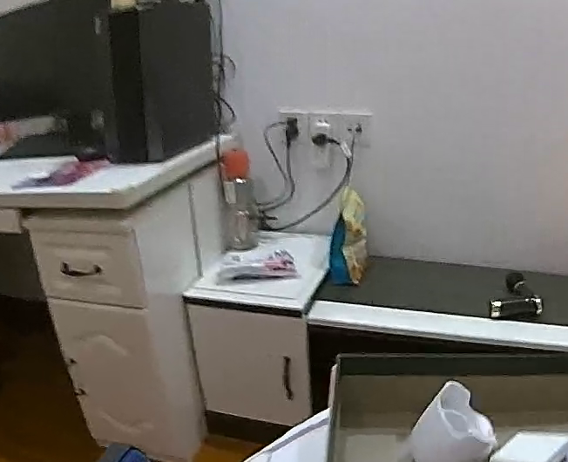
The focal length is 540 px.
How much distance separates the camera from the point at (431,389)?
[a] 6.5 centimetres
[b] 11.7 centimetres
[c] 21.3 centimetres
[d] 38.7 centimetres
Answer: d
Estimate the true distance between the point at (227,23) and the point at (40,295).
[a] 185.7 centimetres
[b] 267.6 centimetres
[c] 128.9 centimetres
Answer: c
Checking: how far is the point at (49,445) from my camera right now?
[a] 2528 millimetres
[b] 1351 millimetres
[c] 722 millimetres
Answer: b
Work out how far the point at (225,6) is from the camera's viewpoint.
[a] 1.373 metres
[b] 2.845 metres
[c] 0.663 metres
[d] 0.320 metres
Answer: a
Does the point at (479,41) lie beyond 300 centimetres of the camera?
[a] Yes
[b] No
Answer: b
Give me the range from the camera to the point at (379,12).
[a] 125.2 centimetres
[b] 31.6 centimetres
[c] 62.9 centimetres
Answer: a
